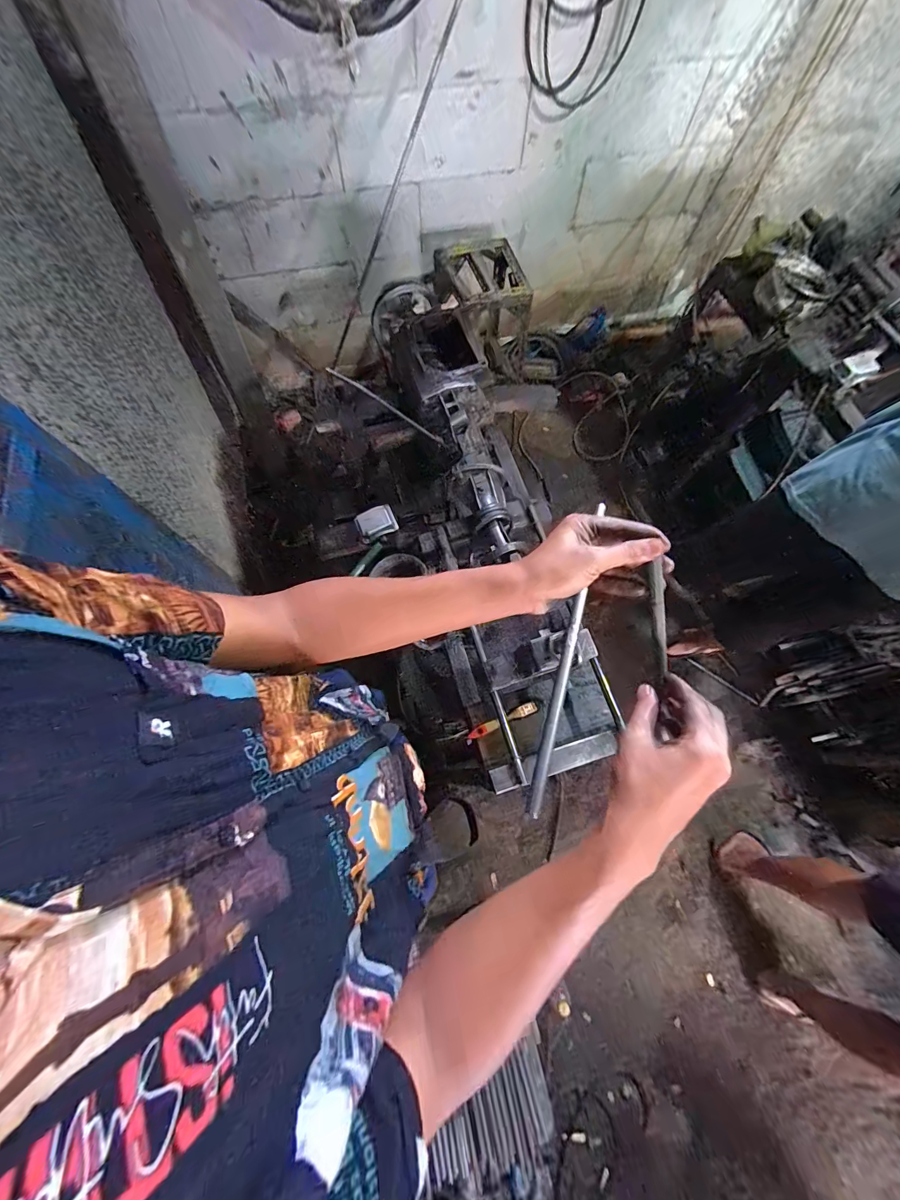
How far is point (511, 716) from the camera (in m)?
0.801
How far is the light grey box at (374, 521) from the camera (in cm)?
94.0
